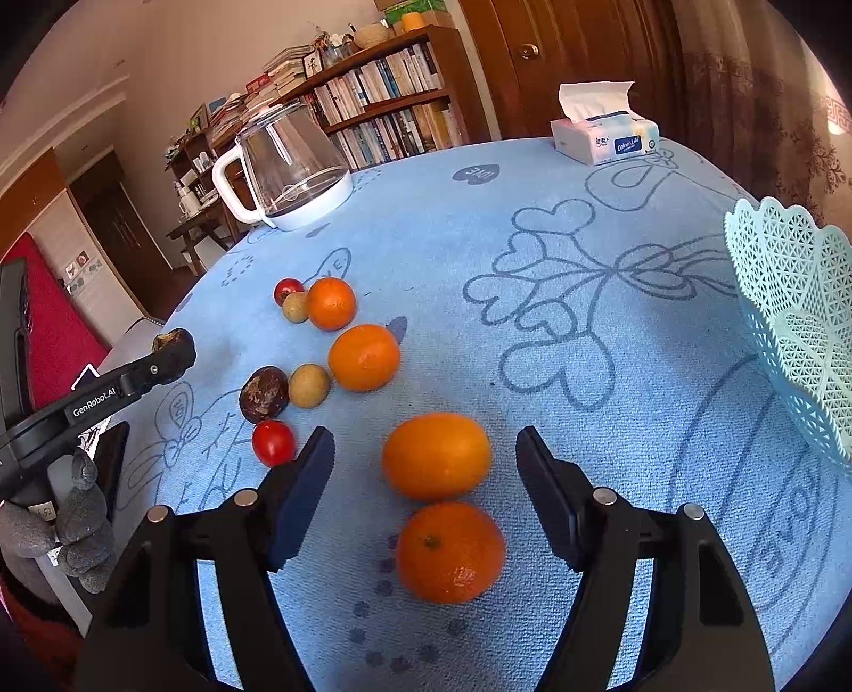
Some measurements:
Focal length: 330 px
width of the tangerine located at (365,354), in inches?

1.6

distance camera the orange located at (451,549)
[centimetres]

9.2

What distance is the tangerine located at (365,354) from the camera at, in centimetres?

17.5

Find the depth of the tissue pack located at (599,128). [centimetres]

27.9

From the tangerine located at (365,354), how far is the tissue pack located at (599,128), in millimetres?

370

